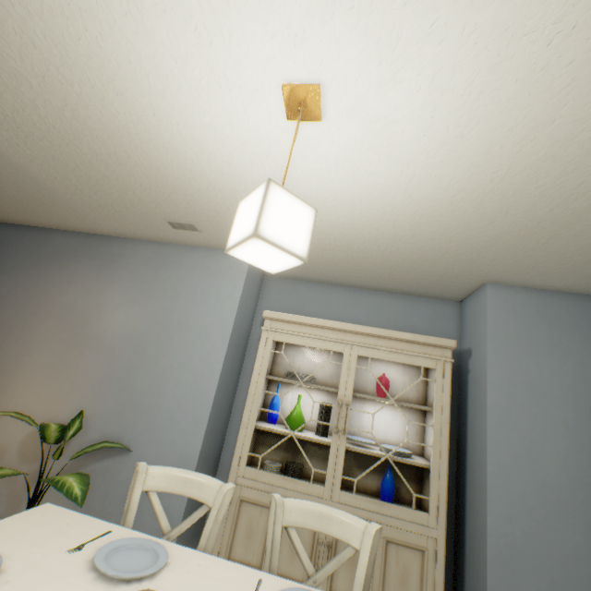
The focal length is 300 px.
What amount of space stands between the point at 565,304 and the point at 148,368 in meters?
3.27

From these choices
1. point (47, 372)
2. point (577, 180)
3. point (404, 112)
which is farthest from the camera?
point (47, 372)

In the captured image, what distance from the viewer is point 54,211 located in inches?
103

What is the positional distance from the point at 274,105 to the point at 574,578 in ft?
9.83

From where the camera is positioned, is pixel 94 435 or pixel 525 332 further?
pixel 94 435

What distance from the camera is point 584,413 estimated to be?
1962mm

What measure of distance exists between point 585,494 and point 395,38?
267cm

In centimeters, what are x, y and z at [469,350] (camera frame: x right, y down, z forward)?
(144, 46, 245)

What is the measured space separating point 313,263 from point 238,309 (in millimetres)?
768

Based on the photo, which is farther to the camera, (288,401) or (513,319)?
(288,401)

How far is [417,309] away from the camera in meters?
2.83

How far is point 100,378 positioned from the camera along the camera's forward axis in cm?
246

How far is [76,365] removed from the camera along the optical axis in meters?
2.52

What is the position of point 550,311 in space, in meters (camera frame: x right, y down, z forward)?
(1.89, 0.12, 2.19)

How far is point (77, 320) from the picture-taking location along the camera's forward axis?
2.66 metres

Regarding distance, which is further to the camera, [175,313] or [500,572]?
[175,313]

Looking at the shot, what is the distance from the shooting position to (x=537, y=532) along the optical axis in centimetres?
179

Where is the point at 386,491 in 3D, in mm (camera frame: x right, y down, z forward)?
(645, 1392, 2096)

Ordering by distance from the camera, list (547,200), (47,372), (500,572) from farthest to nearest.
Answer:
(47,372), (500,572), (547,200)

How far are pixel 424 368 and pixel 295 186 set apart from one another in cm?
190

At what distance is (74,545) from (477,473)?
229cm

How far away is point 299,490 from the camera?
2.04 m

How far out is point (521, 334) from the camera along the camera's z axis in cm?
217
